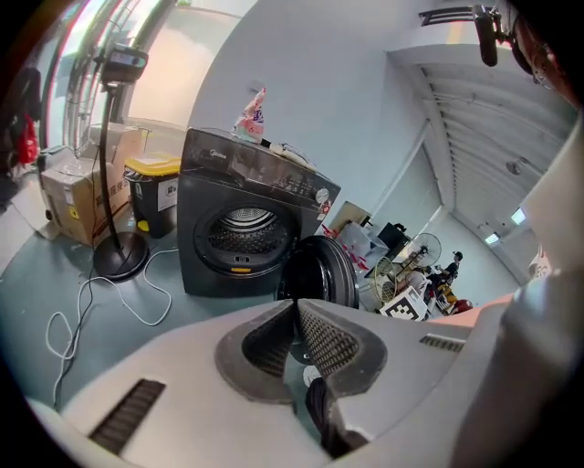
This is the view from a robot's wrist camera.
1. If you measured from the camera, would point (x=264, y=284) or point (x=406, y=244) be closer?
Point (x=264, y=284)
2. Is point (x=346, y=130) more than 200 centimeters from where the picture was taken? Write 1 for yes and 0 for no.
0
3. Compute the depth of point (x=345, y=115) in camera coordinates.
97.1 centimeters
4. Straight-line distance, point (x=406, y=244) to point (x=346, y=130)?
215.1 centimeters
